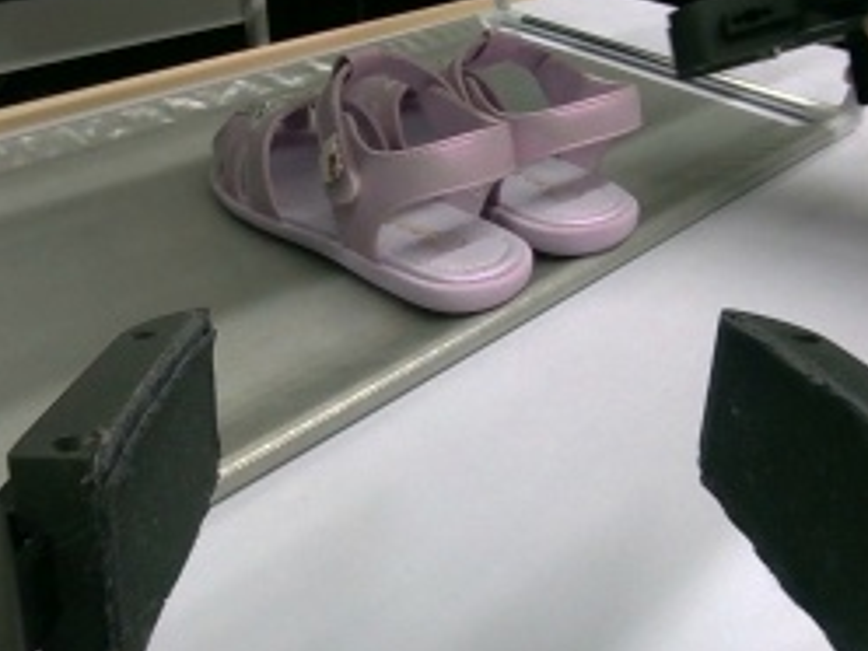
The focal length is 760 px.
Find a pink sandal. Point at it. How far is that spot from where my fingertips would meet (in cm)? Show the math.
Where the fingertips would meet: at (464, 351), depth ~ 11.2 cm
Pink sandal: at (365, 197), depth ~ 26.0 cm
Forward = object depth - fingertip depth = 26.0 - 11.2 = 14.8 cm
Right of the fingertips ~ -2.0 cm
Down from the fingertips ~ -4.4 cm
Straight-line distance = sqrt(forward**2 + right**2 + down**2) = sqrt(14.8**2 + (-2.0)**2 + (-4.4)**2) = 15.6 cm
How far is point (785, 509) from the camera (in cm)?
8.5
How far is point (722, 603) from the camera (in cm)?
18.5
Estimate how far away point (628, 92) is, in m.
0.288
